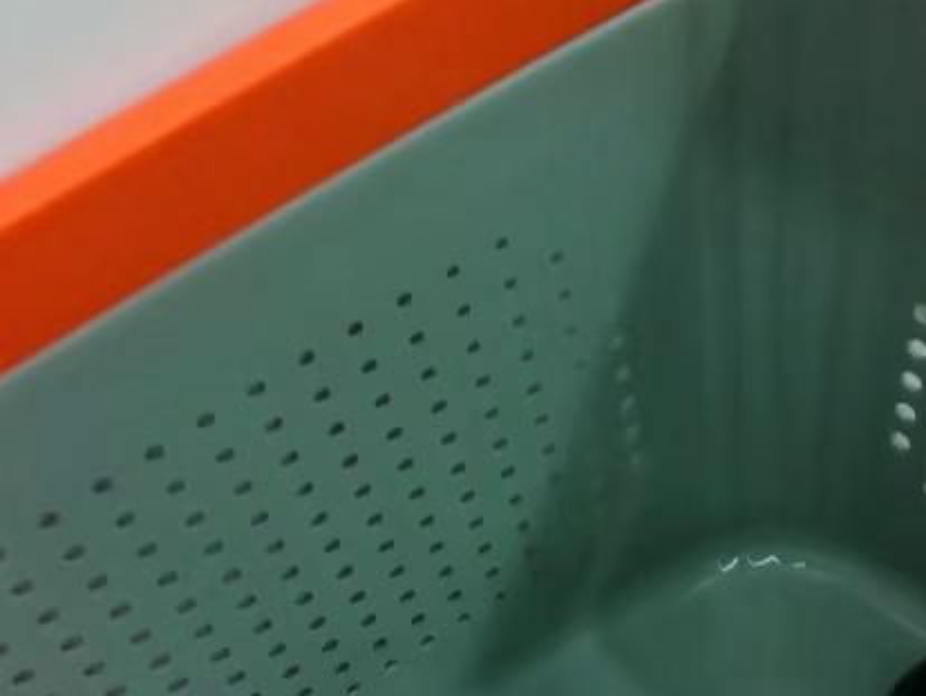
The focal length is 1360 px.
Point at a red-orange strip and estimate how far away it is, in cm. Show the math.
Location: (25, 262)
Edge pixels: (152, 97), (230, 232)
Size in pixels = √((230 − 152)² + (232 − 97)²) = 156 px
True size ≈ 2.3 cm
Depth = focal length × true size / size in pixels = 1360 × 2.3 / 156 = 20.1 cm
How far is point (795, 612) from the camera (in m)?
0.350
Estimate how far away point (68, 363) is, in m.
0.207
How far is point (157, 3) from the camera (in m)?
0.194
